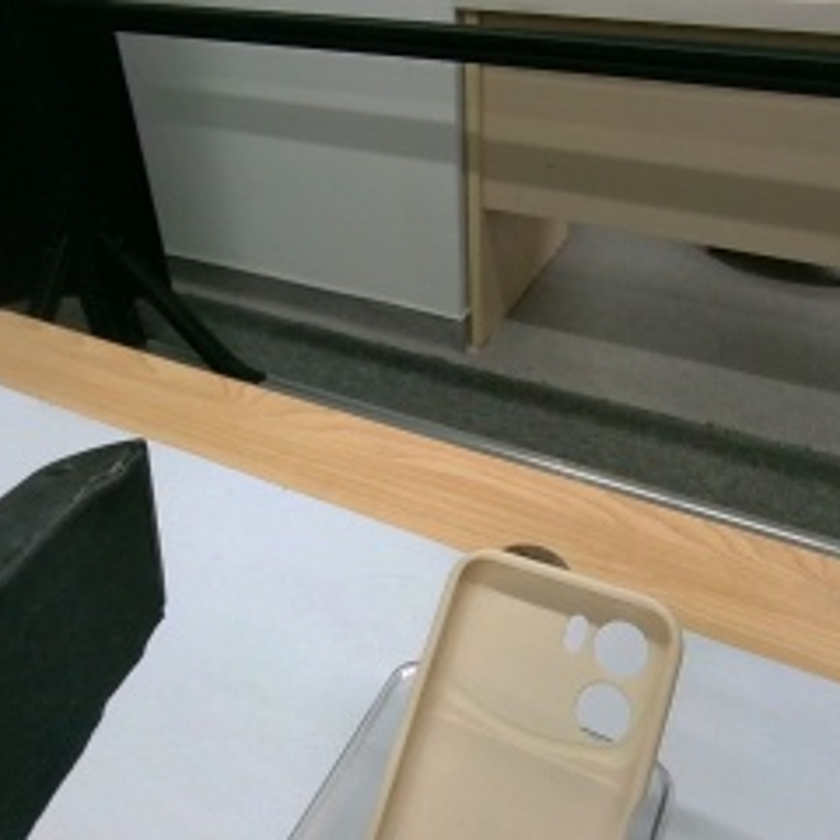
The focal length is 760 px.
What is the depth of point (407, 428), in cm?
152.1
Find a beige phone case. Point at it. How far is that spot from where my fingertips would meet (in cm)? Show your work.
Where the fingertips would meet: pixel (502, 463), depth ~ 11.2 cm
Beige phone case: pixel (523, 754), depth ~ 24.9 cm
Ahead = object depth - fingertip depth = 24.9 - 11.2 = 13.7 cm
Right of the fingertips ~ 1.8 cm
Down from the fingertips ~ 10.4 cm
Total distance = sqrt(ahead**2 + right**2 + down**2) = sqrt(13.7**2 + 1.8**2 + 10.4**2) = 17.3 cm
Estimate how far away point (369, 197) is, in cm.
155.5
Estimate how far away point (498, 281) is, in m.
1.70
